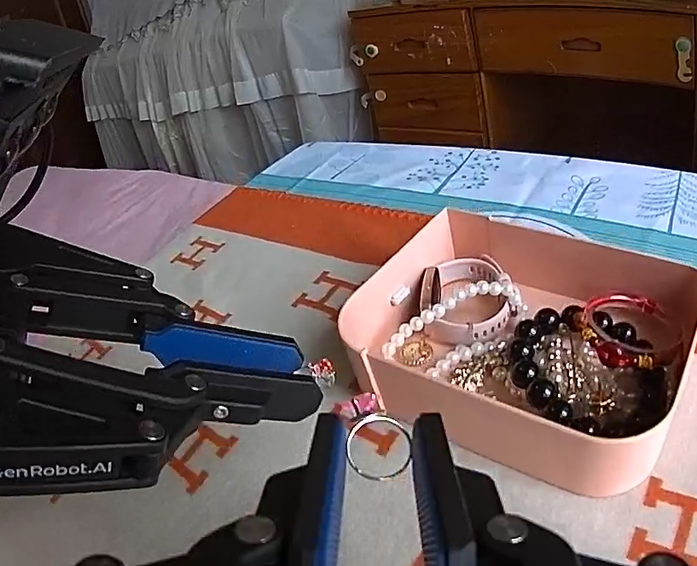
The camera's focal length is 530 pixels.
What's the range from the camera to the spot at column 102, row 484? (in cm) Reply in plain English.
11.2 cm from the camera.
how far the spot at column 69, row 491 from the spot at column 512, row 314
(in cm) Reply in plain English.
I get 24.8 cm.
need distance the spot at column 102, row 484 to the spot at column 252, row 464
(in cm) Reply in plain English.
Estimated: 16.7 cm.
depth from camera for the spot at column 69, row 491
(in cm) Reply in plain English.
10.7 cm.
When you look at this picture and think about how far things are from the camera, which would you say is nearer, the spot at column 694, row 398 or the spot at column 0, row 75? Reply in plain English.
The spot at column 0, row 75, it seems.
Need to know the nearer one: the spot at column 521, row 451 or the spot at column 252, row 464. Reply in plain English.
The spot at column 521, row 451, I think.
